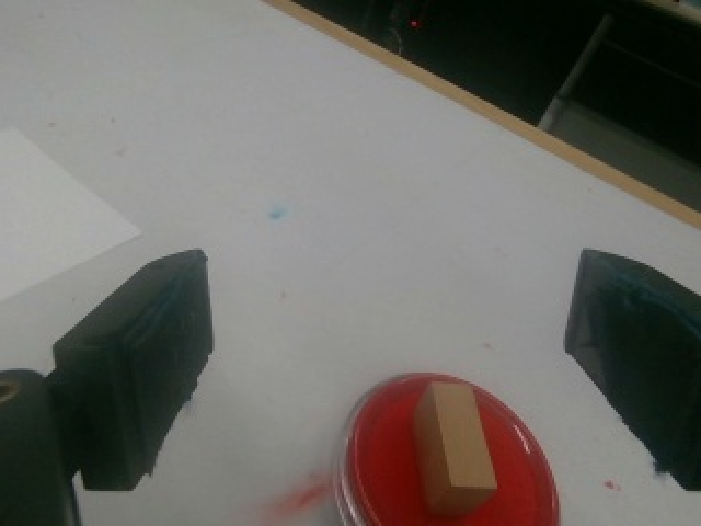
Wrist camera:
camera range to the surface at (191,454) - 6.3 in
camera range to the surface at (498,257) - 11.4 in
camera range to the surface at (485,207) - 12.9 in
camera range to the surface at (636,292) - 3.2 in
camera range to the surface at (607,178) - 17.9 in
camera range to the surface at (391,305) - 9.2 in
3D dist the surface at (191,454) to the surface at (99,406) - 4.2 in
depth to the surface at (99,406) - 2.5 in
